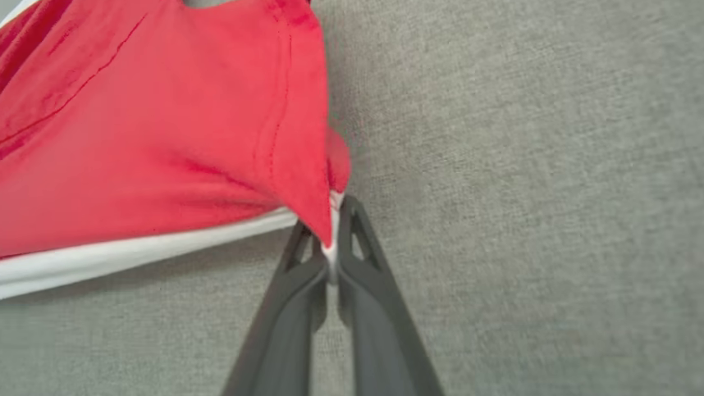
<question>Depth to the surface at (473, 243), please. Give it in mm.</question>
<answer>134 mm</answer>
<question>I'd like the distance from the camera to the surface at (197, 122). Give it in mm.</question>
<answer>172 mm</answer>
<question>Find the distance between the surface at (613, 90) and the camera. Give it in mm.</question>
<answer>129 mm</answer>
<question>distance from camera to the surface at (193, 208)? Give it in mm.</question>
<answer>169 mm</answer>
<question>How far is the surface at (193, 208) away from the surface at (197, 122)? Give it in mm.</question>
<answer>38 mm</answer>
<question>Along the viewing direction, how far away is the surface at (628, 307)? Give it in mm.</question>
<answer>117 mm</answer>
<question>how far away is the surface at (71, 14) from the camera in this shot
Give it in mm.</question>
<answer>261 mm</answer>
